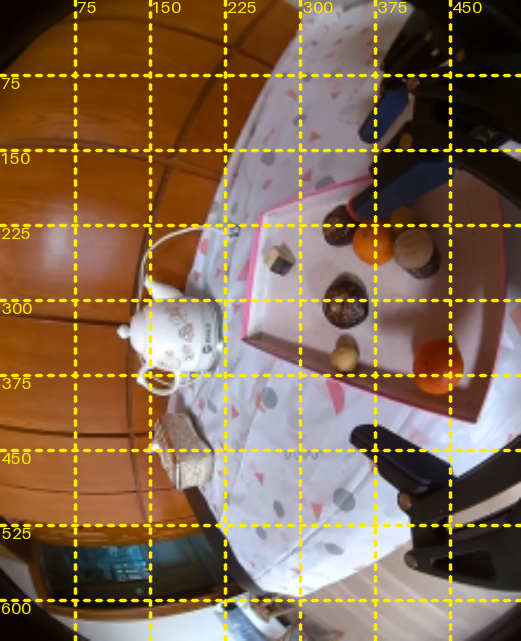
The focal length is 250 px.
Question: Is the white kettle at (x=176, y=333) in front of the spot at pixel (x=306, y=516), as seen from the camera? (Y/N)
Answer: N.

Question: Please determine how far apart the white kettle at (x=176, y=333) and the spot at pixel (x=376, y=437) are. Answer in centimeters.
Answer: 37.5 cm.

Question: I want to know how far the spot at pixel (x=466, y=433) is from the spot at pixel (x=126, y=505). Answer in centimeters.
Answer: 121.2 cm.

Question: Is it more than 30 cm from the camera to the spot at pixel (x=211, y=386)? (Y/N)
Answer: Y.

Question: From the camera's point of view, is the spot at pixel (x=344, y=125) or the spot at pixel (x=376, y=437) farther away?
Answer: The spot at pixel (x=344, y=125).

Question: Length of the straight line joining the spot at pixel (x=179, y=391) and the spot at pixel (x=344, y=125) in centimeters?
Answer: 68.5 cm.

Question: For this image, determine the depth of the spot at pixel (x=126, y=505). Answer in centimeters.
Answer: 68.9 cm.

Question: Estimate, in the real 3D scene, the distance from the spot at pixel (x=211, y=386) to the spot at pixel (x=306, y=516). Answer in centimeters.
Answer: 30.8 cm.

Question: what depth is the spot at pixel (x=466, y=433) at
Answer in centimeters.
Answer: 13.2 cm.

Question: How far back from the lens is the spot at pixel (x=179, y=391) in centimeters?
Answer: 61.2 cm.

